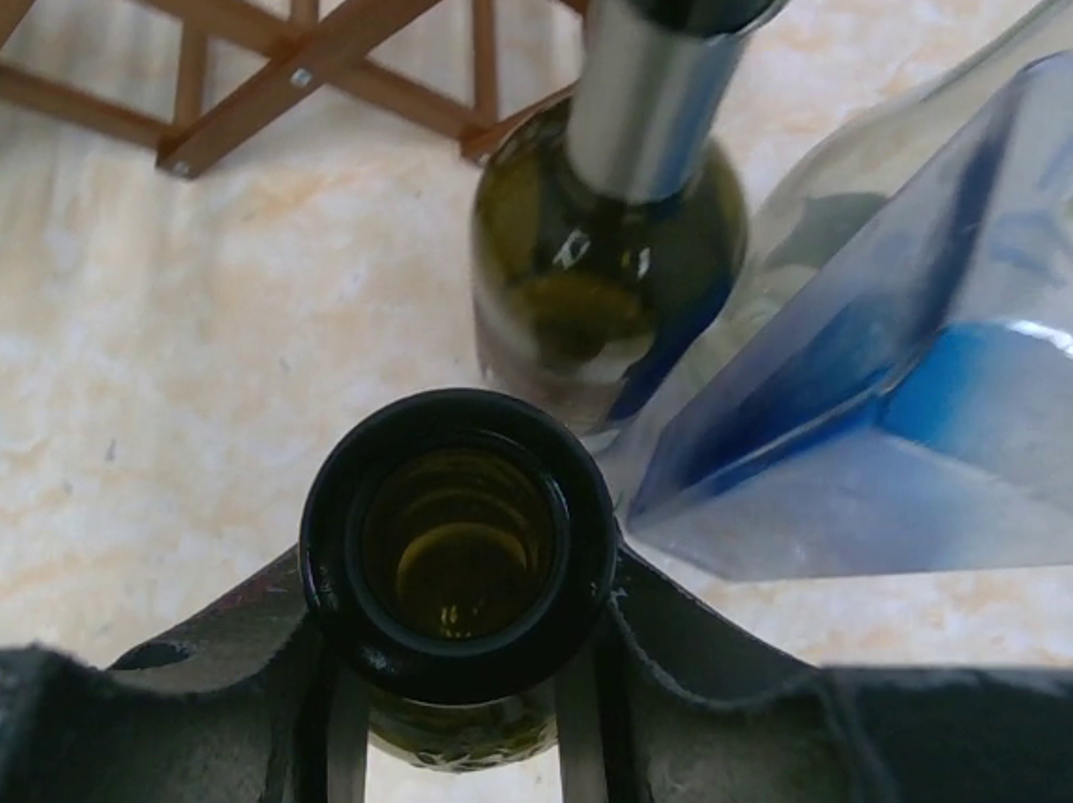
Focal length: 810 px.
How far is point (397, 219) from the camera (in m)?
0.41
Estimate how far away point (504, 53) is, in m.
0.43
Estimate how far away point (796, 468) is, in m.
0.18
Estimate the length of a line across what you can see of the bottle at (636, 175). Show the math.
True size ≈ 6.1 cm
Edges: (500, 146), (742, 198)
Size in the image = √((742 − 500)² + (198 − 146)²) = 248 px
